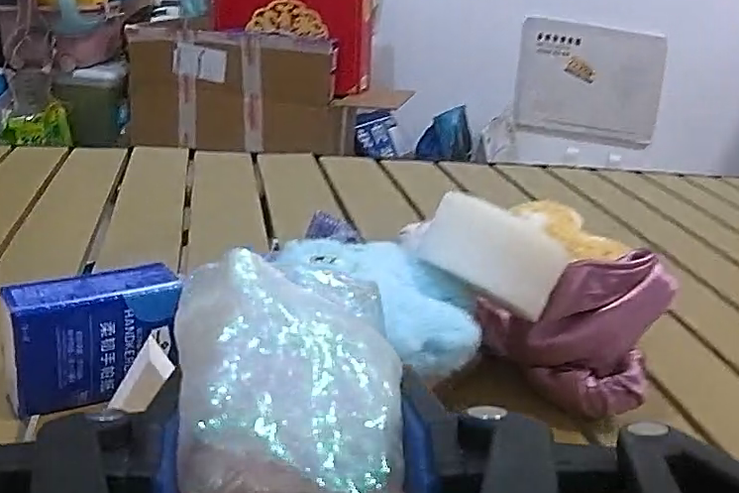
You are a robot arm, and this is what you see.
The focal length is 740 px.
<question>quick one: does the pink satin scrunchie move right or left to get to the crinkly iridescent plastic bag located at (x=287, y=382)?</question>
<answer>left</answer>
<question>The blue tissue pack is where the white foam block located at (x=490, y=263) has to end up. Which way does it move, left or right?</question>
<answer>left</answer>
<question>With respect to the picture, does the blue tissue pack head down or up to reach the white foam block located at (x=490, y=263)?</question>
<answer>up</answer>
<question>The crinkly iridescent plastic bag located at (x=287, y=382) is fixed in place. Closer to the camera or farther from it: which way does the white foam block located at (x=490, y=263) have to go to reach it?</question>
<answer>closer</answer>
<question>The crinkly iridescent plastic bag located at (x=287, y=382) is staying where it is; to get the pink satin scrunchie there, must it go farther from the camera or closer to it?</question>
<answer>closer</answer>
